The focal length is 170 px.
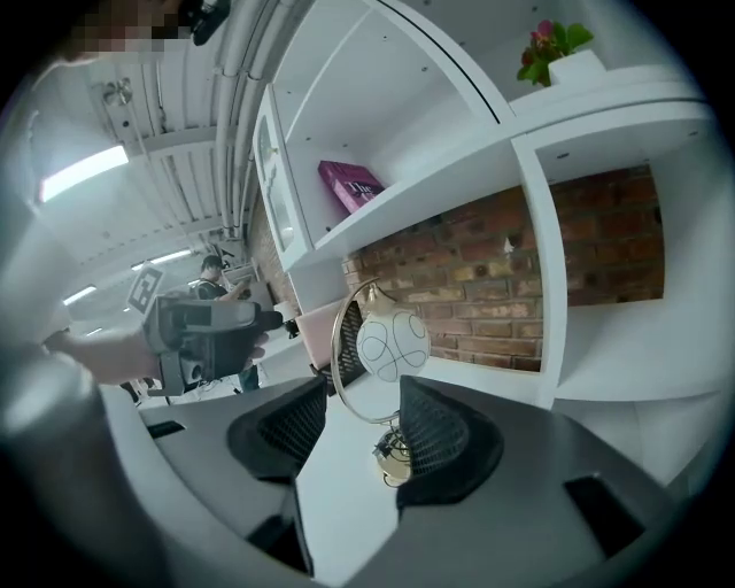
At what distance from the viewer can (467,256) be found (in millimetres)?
438

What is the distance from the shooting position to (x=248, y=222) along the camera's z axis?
270.5 centimetres

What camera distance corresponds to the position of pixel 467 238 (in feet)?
1.384

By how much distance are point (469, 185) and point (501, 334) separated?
0.429 m

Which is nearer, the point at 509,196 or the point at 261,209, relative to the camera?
the point at 509,196

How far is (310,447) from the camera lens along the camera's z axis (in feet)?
0.243

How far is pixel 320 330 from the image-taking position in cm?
64.2

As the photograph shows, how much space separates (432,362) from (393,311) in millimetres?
384

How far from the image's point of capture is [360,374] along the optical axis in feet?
2.311

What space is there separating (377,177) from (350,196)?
7.16 inches

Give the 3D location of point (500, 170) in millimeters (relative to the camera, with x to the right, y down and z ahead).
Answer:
(177, -158, 161)

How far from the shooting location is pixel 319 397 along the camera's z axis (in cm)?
8.8

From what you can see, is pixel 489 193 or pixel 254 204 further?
pixel 254 204

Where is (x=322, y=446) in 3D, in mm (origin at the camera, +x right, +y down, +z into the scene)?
(-121, 450, 400)

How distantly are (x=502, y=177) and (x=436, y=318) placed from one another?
0.476m

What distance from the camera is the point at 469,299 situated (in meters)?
0.474

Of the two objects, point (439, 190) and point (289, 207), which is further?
point (289, 207)

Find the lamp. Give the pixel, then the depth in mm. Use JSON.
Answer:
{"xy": [392, 343], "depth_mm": 256}
